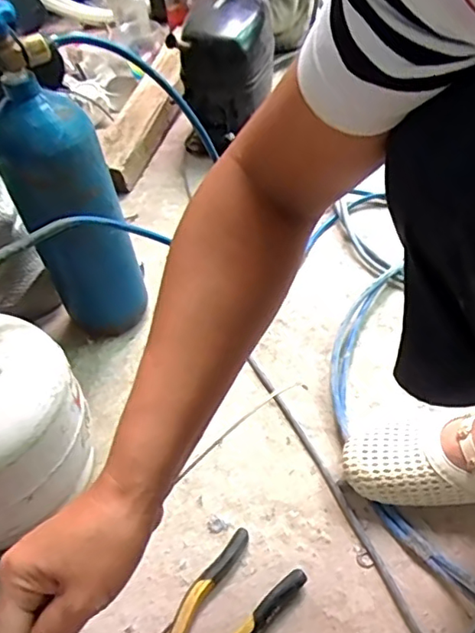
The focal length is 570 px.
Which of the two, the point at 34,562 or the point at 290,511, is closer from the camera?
the point at 34,562

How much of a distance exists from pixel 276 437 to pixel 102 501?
32.8 centimetres

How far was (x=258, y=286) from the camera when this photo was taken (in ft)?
1.201

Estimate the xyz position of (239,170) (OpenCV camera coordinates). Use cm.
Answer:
(0.2, -8.4, 35.5)

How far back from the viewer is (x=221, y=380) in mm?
357

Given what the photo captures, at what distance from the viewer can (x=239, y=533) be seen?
534 millimetres

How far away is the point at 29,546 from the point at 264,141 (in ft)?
0.881

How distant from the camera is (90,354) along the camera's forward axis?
749 millimetres

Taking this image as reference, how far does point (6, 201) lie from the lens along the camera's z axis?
28.16 inches

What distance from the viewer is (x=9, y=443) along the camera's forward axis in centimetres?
47.2

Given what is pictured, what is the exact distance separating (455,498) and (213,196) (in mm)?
368

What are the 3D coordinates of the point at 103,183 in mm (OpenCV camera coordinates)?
(-139, -137, 646)

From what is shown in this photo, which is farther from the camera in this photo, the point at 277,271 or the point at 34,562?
the point at 277,271

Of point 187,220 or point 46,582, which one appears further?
point 187,220

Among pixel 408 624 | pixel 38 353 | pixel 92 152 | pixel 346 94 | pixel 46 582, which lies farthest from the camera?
pixel 92 152

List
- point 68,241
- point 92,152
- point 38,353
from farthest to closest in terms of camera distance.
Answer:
point 68,241, point 92,152, point 38,353

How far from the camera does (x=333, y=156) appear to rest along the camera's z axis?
319 mm

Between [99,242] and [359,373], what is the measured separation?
348 mm

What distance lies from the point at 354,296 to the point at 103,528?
1.809 ft

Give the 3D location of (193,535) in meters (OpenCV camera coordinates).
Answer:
(-0.044, 0.217, 0.548)

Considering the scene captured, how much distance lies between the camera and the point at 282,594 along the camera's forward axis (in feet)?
1.594

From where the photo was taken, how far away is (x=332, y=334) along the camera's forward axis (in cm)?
73.7

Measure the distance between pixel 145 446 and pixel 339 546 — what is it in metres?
0.297
